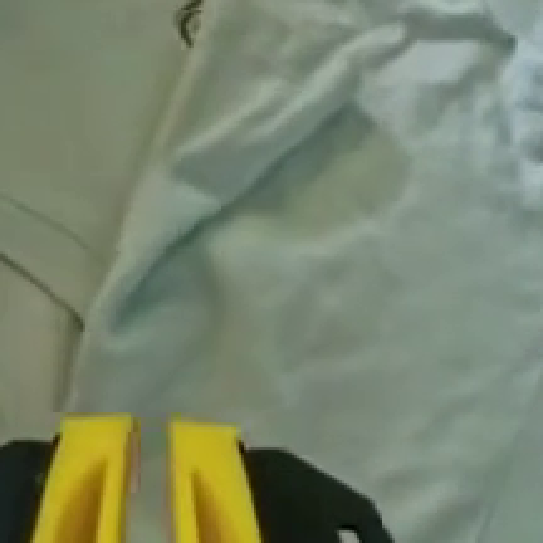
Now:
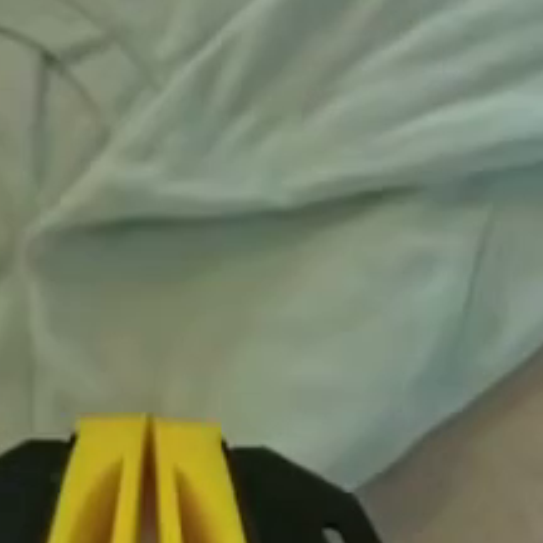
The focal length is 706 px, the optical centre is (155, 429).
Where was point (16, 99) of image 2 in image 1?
[36, 358]
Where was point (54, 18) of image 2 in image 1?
[80, 273]
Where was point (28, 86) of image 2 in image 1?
[51, 346]
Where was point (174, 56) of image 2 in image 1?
[203, 352]
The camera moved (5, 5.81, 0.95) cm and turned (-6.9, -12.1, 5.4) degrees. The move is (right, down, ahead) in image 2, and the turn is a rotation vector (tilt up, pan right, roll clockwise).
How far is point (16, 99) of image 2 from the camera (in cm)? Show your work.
Match in image 1: (36, 358)
Lens distortion: too large to triangulate
Depth by eye ≈ 20.3 cm
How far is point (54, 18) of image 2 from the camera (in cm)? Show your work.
Match in image 1: (80, 273)
Lens distortion: too large to triangulate
Depth by eye ≈ 20.3 cm
